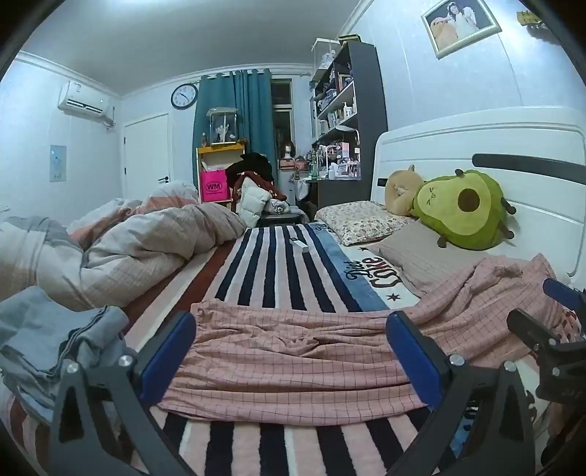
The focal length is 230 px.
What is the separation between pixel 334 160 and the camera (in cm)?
219.8

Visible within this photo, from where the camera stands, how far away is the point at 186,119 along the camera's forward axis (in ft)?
8.417

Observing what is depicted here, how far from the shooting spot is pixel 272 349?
1.173 feet

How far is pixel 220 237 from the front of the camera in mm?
1010

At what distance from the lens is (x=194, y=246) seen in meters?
0.830

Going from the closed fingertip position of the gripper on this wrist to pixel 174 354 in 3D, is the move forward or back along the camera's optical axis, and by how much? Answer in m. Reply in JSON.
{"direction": "back", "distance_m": 0.044}

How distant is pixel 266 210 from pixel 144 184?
214.9cm

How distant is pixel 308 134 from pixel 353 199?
180.1 cm

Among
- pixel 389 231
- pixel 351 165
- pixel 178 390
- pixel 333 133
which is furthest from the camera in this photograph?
pixel 333 133

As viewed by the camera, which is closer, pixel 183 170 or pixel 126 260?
pixel 126 260

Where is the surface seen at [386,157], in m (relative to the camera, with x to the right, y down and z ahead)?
(0.637, -0.591, 1.317)

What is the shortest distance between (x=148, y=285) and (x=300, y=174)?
8.200 ft

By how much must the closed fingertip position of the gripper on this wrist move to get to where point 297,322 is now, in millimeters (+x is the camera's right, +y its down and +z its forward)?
(13, 123, 316)

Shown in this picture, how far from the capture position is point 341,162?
6.642 ft

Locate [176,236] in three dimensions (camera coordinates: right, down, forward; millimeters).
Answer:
(-411, -34, 734)

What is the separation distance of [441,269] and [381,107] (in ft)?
4.799

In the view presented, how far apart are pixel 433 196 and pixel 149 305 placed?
3.217 ft

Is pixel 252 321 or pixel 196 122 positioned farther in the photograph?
pixel 196 122

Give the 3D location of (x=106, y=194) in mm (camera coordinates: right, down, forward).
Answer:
(-2603, -728, 2303)

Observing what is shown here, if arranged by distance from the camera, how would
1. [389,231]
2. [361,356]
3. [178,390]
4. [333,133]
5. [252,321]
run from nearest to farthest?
[178,390]
[361,356]
[252,321]
[389,231]
[333,133]

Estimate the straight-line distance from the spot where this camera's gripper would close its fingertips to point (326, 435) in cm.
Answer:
22.5

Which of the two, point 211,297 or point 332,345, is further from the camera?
point 211,297

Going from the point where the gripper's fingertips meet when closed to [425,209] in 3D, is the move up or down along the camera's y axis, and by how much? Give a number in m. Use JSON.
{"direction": "up", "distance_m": 0.170}

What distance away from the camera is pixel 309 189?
1827 mm

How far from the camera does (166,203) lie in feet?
2.624

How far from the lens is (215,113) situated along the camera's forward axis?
238.4 centimetres

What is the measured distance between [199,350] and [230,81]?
10.792ft
